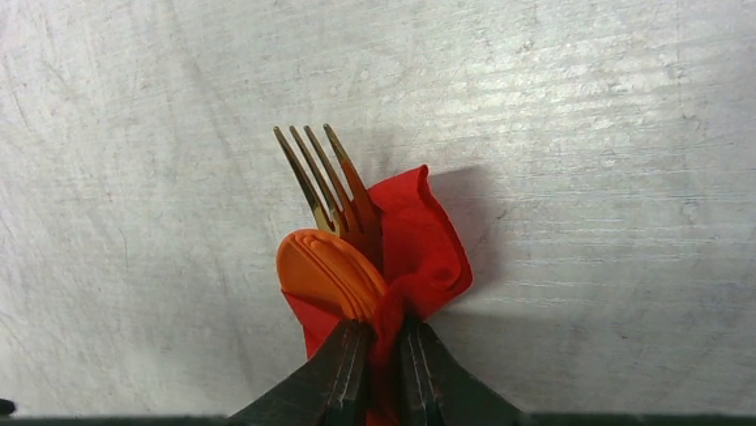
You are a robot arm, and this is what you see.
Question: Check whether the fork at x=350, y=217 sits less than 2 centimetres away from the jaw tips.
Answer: no

